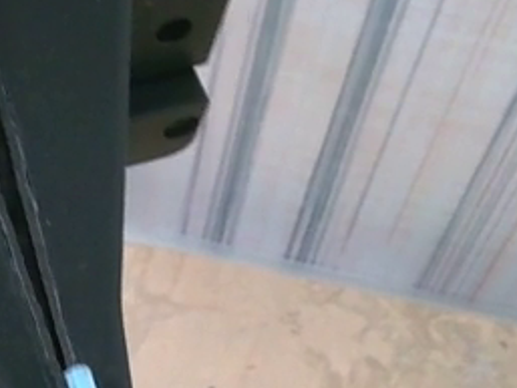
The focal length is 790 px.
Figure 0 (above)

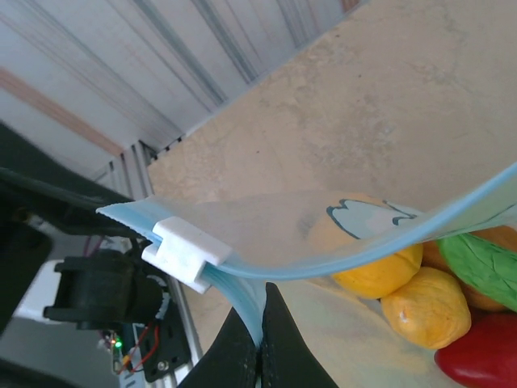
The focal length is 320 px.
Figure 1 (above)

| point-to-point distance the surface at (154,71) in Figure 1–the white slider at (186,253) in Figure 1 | 0.532 m |
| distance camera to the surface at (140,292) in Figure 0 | 0.585 m |
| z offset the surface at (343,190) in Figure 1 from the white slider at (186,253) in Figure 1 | 0.332 m |
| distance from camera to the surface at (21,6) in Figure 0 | 0.102 m |
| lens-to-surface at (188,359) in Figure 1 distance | 0.404 m |
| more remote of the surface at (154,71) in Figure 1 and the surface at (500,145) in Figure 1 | The surface at (154,71) in Figure 1 |
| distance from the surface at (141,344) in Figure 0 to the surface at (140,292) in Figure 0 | 0.051 m |
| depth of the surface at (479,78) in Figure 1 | 0.386 m |
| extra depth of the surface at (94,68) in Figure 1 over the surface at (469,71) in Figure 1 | 0.098 m |
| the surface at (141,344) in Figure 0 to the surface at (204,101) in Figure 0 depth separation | 0.389 m |
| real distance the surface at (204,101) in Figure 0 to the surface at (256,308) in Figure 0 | 0.451 m |
